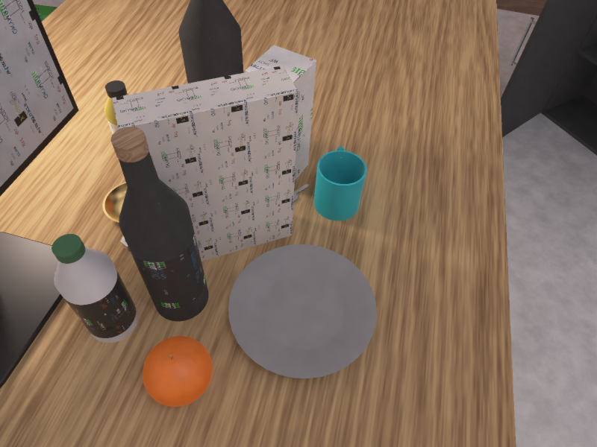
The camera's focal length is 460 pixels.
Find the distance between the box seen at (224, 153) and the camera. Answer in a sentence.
In this image, the depth of the box seen at (224, 153) is roughly 21.4 inches.

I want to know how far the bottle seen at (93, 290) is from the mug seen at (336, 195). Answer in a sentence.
Going straight from the bottle seen at (93, 290) to the mug seen at (336, 195) covers 14.3 inches.

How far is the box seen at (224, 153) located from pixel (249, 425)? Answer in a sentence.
Measured in 3D, the distance from the box seen at (224, 153) to pixel (249, 425) is 12.9 inches.

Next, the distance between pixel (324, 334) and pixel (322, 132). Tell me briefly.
Straight-line distance, pixel (324, 334) to pixel (322, 132): 16.2 inches.

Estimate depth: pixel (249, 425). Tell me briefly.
The photo places pixel (249, 425) at a depth of 21.9 inches.

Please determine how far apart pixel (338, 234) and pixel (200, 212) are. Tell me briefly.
Going straight from pixel (338, 234) to pixel (200, 212) covers 9.2 inches.

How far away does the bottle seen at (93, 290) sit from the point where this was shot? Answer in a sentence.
The distance from the camera to the bottle seen at (93, 290) comes out to 20.3 inches.

